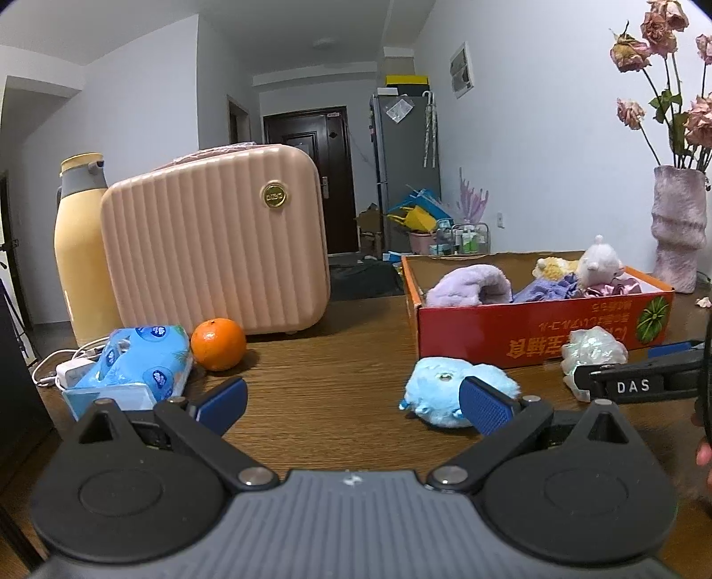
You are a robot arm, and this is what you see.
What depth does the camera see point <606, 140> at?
0.770 m
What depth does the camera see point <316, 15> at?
2.289 m
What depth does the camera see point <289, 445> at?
0.232 m
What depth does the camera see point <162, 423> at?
0.078 m
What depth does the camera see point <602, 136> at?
0.783 m
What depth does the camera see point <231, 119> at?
3.183 m
